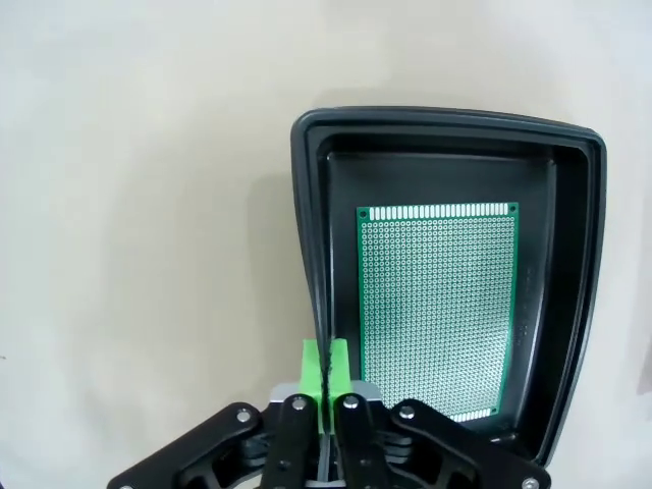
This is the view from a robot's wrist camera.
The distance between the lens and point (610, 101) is 156 millimeters.
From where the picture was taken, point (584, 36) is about 149 millimeters away.
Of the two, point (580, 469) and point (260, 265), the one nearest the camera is point (260, 265).
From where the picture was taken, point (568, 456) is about 197 millimeters away.
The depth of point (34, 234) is 161 millimeters.
